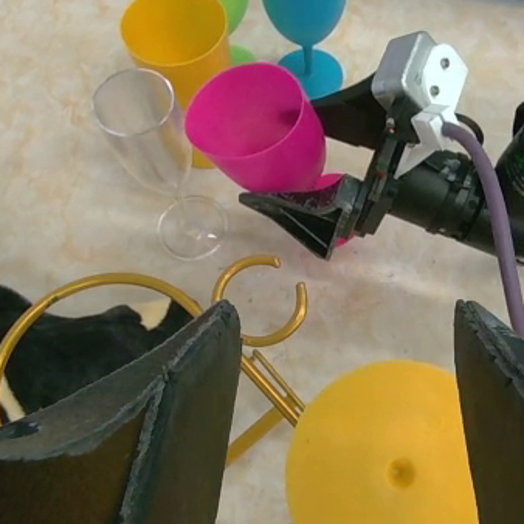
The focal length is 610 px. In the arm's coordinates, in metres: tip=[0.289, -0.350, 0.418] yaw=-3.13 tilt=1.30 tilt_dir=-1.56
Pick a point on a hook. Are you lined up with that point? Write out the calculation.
Hook: pixel (293, 324)
Where the gripper would land if it went straight down: (352, 371)
Gap right in the picture ~ -0.021 m
Gap up in the picture ~ 0.017 m
Picture right, in the arm's axes = (cos(yaw), sin(yaw)) = (cos(-3.13), sin(-3.13)) = (-1.000, -0.012)
Picture up, in the arm's axes = (-sin(yaw), cos(yaw)) = (0.012, -1.000)
Move = gap right * picture right + gap up * picture up = -0.021 * (-1.000, -0.012) + 0.017 * (0.012, -1.000) = (0.021, -0.017) m
Goal = tip + move = (0.289, -0.350) + (0.021, -0.017) = (0.310, -0.367) m
Length of the move = sqrt(0.021**2 + (-0.017)**2) = 0.027 m
Lined up (within 0.02 m)? 0.027 >= 0.02, so no
